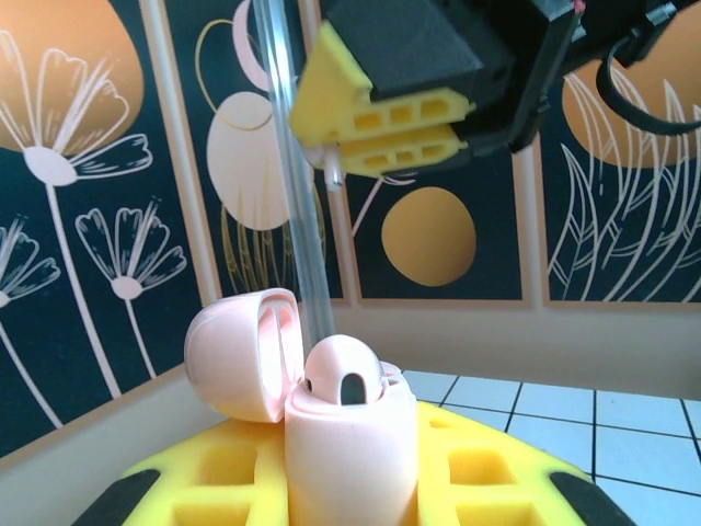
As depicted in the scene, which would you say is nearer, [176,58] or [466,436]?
[466,436]

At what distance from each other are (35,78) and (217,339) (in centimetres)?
58.0

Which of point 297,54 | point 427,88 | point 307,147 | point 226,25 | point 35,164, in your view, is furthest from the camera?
point 297,54

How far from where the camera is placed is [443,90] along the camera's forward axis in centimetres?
14.0

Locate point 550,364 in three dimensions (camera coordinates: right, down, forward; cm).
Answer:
(33.7, 16.5, 71.8)

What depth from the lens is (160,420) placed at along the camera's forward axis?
0.611 metres

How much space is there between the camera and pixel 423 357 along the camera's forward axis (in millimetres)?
834

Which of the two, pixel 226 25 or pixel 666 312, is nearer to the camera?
pixel 666 312

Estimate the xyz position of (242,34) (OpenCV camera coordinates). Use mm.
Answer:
(-191, -417, 778)

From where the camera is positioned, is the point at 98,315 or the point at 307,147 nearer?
the point at 307,147

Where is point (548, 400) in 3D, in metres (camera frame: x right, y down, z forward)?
(0.285, 0.193, 0.614)

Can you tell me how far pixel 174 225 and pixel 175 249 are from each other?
3.6 centimetres

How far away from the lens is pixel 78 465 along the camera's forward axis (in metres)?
0.514

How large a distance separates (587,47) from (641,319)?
24.25 inches

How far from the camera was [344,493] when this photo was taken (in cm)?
6.1

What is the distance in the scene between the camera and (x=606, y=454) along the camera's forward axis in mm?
488

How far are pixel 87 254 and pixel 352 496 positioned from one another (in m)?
0.574

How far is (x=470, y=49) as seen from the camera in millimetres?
136

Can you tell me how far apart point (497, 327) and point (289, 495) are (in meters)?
0.742

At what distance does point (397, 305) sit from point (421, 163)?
0.669 meters

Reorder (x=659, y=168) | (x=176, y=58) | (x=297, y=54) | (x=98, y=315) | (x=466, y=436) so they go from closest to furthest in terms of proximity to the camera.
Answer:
1. (x=466, y=436)
2. (x=98, y=315)
3. (x=659, y=168)
4. (x=176, y=58)
5. (x=297, y=54)

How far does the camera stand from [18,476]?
0.462 meters

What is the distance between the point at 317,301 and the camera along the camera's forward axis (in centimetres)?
91.0
